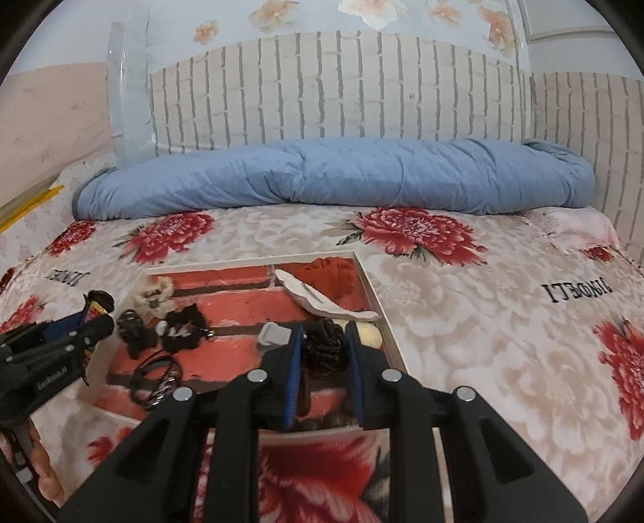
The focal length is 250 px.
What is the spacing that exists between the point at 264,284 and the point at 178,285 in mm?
136

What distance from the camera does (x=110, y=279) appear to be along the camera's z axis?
349 mm

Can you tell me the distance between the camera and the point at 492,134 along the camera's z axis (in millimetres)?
809

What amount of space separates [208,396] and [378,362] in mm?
63

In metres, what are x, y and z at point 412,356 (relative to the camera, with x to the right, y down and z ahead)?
(0.093, 0.096, 0.234)

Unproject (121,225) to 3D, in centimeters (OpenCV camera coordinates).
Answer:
(-65.5, -12.6, 60.3)

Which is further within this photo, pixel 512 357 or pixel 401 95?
pixel 401 95

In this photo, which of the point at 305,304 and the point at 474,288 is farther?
the point at 474,288

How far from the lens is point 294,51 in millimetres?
708

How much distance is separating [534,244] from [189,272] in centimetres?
70.4

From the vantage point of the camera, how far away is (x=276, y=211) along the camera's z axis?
587mm

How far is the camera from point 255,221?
1.752 ft

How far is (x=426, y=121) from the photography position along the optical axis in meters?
0.833

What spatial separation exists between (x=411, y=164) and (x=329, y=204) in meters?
0.238

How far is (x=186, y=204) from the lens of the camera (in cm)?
60.6

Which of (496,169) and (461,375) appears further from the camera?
(496,169)

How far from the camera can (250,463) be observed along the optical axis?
4.1 centimetres

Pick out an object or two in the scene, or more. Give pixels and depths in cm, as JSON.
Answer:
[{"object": "rolled blue duvet", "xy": [322, 173], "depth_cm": 57.4}, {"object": "floral blanket", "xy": [462, 322], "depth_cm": 25.2}, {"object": "orange scrunchie", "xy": [330, 269], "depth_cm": 26.1}, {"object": "dark brown knotted ornament", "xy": [324, 348], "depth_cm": 11.2}]
